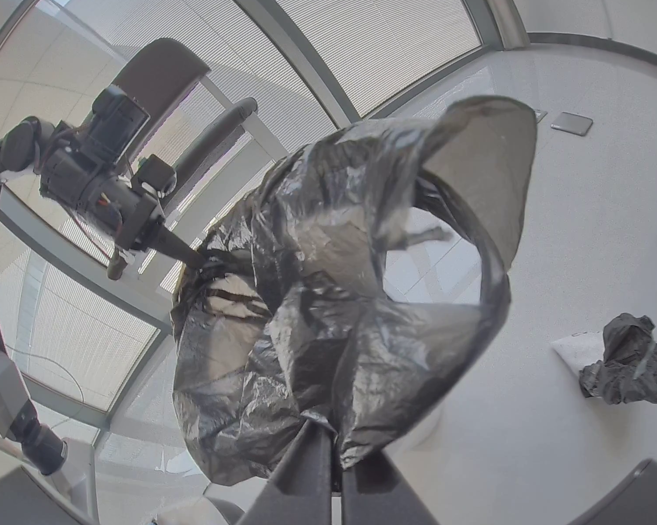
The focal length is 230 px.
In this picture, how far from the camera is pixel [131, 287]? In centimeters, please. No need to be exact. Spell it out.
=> thirty-two centimetres
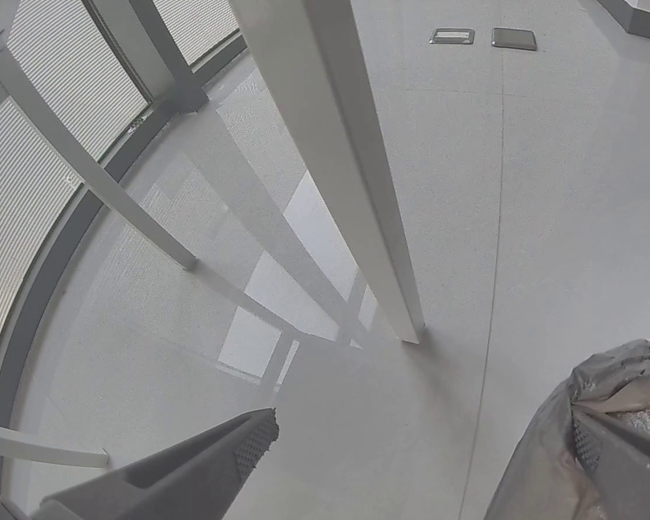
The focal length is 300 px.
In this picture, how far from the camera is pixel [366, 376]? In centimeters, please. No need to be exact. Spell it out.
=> thirty-one centimetres
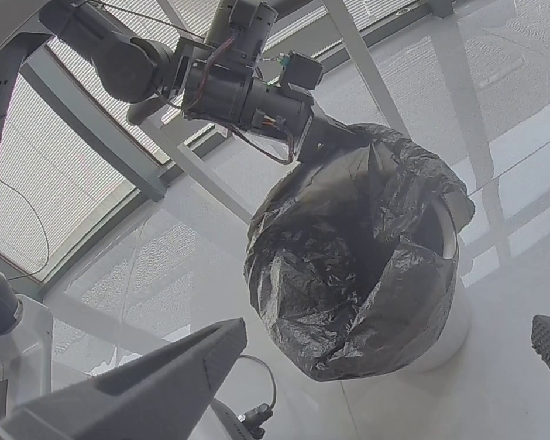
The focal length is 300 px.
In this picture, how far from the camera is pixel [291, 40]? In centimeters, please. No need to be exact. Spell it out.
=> thirty-seven centimetres
